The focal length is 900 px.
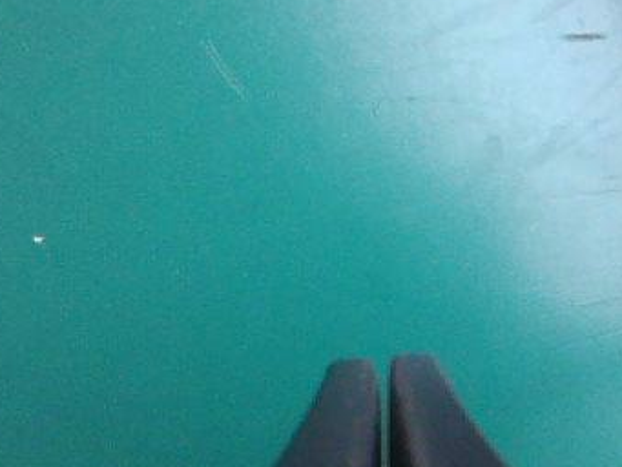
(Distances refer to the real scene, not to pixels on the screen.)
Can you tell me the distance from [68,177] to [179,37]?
4.3 centimetres

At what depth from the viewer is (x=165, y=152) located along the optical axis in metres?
0.216

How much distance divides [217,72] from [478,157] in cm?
6.4

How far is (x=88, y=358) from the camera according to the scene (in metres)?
0.222

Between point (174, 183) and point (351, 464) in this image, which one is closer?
point (351, 464)

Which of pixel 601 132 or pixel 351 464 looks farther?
pixel 601 132

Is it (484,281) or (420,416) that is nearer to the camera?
(420,416)

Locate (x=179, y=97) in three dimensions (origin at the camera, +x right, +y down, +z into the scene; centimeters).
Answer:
(-3.1, -3.2, 21.4)

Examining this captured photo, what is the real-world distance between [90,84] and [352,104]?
63 millimetres

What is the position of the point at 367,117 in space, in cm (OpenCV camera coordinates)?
(1.3, -2.7, 20.7)

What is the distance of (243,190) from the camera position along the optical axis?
21.3cm

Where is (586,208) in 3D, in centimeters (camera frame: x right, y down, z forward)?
(6.2, -0.6, 20.0)

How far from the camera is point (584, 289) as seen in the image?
7.92 inches

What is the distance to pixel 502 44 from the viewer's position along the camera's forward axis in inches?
7.90

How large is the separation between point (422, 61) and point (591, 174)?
4.6cm

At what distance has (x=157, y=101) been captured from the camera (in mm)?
215

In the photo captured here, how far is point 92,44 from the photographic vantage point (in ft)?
0.712

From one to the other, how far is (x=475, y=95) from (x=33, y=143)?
10.6 centimetres

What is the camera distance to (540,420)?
0.672 feet

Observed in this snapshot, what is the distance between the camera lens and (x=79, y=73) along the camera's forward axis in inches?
8.59
